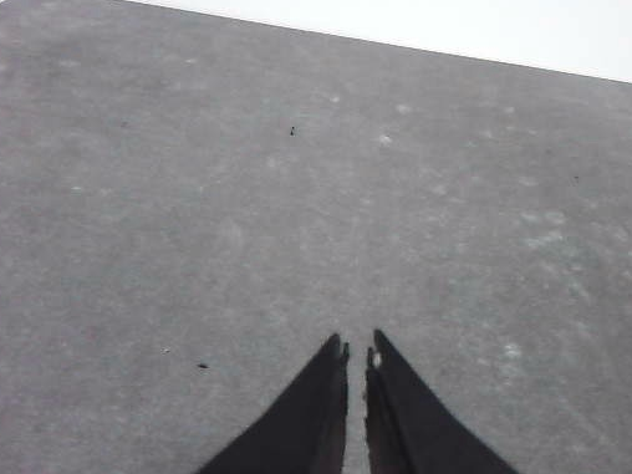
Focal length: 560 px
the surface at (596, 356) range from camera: 29.1 centimeters
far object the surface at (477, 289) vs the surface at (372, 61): The surface at (372, 61)
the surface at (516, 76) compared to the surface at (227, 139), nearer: The surface at (227, 139)
